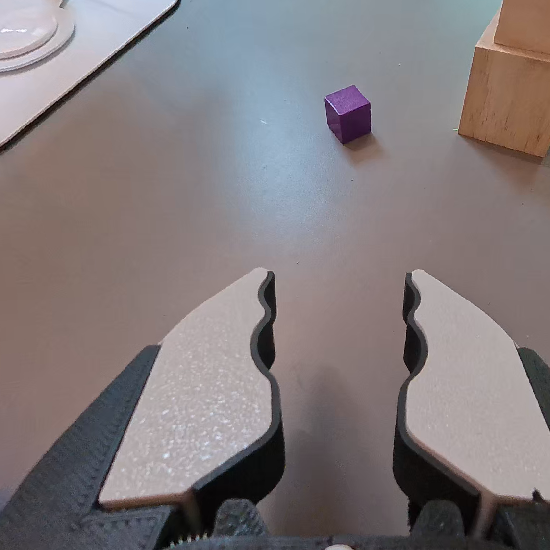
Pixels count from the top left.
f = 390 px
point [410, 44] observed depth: 27.7 cm
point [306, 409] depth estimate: 16.4 cm
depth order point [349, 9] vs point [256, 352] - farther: Point [349, 9]
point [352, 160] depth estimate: 23.2 cm
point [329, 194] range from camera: 22.2 cm
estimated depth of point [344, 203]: 21.7 cm
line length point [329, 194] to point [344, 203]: 1.1 cm
